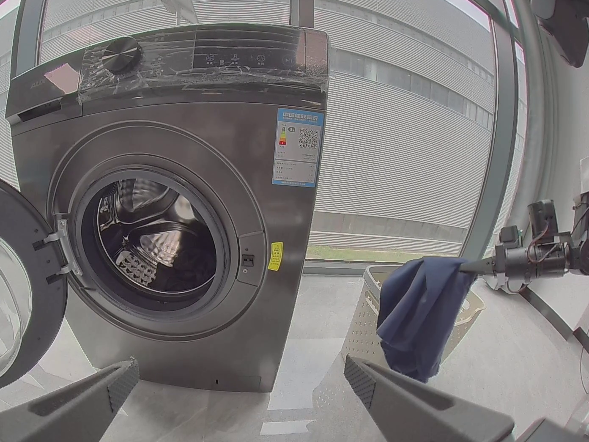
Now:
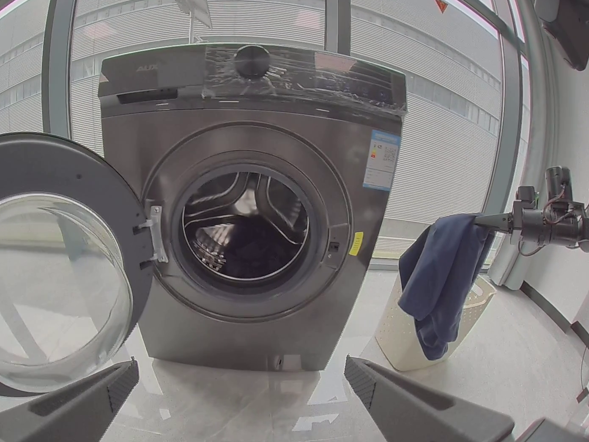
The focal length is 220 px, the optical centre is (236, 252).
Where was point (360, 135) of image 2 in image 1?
[261, 118]
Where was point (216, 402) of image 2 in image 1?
[149, 418]
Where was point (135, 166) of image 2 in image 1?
[39, 181]
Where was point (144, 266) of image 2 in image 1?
[52, 281]
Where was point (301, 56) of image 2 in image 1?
[178, 35]
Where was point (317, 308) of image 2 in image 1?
[243, 328]
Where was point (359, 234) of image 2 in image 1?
[277, 244]
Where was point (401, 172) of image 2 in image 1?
[381, 168]
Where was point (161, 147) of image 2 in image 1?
[55, 161]
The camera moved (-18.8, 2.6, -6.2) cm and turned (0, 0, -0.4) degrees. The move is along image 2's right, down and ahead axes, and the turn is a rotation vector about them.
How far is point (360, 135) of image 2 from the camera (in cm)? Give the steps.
Match in image 1: (261, 118)
Lens distortion: too large to triangulate
Estimated depth ≈ 33.8 cm
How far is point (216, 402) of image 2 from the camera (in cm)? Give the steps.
Match in image 1: (149, 418)
Lens distortion: too large to triangulate
Estimated depth ≈ 56.6 cm
